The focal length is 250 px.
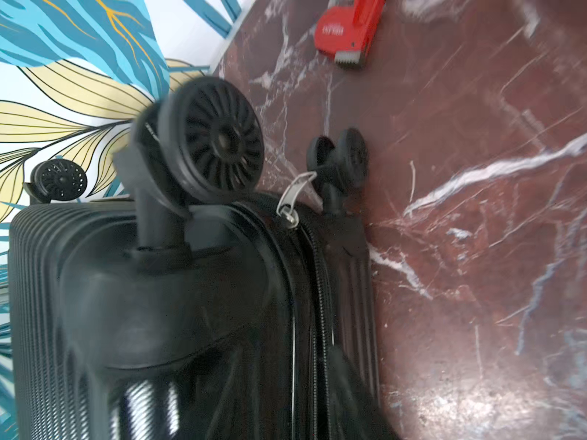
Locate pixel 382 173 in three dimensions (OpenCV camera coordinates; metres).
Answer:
(0.086, -0.043, 0.245)

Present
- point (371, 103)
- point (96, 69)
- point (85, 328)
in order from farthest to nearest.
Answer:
point (96, 69) > point (371, 103) > point (85, 328)

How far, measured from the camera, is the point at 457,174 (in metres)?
0.212

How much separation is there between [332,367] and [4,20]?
0.465m

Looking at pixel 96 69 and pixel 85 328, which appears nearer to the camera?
pixel 85 328

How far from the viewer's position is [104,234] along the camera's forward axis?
12.1 cm

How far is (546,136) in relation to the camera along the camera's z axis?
0.181 m

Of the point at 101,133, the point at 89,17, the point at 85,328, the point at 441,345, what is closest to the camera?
the point at 85,328

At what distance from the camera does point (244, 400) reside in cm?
6.9

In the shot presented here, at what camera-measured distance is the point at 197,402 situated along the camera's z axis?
67 millimetres

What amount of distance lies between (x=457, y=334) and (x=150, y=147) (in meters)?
0.260

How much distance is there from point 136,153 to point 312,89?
23.7 cm

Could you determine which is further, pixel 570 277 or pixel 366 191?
pixel 366 191

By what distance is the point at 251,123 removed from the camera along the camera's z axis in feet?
0.399

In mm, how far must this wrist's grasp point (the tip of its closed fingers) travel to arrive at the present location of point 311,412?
75

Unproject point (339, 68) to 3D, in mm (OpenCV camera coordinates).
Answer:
(48, -151, 265)

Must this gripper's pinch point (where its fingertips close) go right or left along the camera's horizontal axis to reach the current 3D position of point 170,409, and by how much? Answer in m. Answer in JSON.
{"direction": "left", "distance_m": 0.039}

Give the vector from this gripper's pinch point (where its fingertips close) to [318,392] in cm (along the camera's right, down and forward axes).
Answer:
(1.8, 4.3, 4.8)

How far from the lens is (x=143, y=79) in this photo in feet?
1.262

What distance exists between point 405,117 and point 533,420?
0.795ft

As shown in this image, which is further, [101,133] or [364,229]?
[101,133]

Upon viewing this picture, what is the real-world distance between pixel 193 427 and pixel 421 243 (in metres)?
0.221

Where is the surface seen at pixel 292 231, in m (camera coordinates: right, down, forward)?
(-0.001, 0.007, 0.163)

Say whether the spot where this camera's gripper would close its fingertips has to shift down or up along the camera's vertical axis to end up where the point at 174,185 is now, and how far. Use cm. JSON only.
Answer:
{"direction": "up", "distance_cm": 6.3}

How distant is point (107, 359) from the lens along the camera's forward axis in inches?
3.40

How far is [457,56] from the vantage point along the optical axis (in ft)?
0.679
